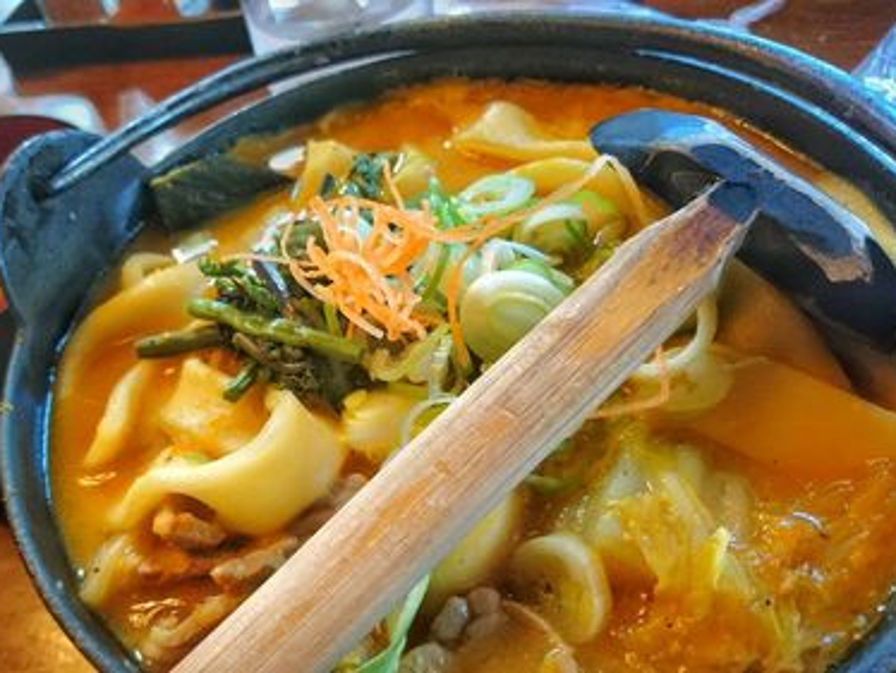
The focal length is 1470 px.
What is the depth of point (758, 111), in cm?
34.0
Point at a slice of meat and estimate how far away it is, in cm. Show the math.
Position in the image: (185, 628)
Edges: (142, 652), (240, 597)
Apparent span = sqrt((240 - 142)**2 + (652 - 597)**2) = 112 px
True span ~ 2.3 cm
Distance from the camera = focal length * true span / apparent span = 1470 * 2.3 / 112 = 30.2 cm
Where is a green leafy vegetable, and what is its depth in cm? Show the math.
Position in the image: (276, 329)
Edges: (190, 305), (360, 353)
Apparent span = sqrt((360 - 190)**2 + (353 - 305)**2) = 177 px
True span ~ 3.9 cm
Distance from the camera = focal length * true span / apparent span = 1470 * 3.9 / 177 = 32.4 cm
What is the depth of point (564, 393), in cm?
25.9
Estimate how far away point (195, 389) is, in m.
0.333
